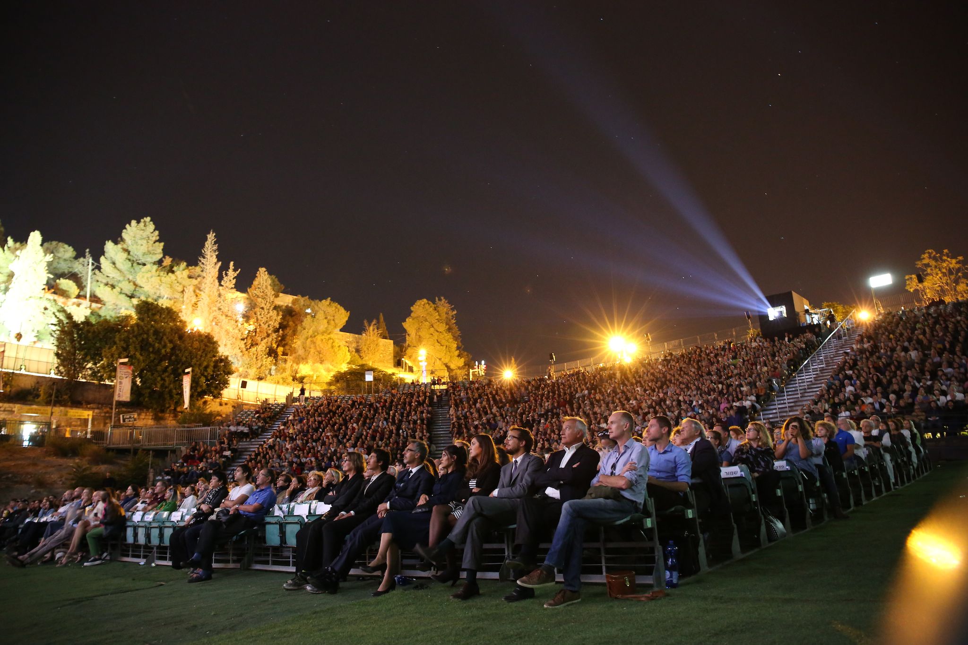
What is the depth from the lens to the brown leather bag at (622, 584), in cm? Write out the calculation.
Opposite edges: (606, 584), (636, 584)
Real size across the view ≈ 19.8 cm
Apparent size = 636 - 606 = 30 px
Focal length ≈ 610 px
Depth = focal length × real size / apparent size = 610 × 19.8 / 30 = 402.6 cm
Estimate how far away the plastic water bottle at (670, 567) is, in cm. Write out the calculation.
Opposite edges: (671, 539), (672, 588)
Real size across the view ≈ 34.2 cm
Apparent size = √((672 - 671)² + (588 - 539)²) = 49 px
Depth = focal length × real size / apparent size = 610 × 34.2 / 49 = 425.8 cm
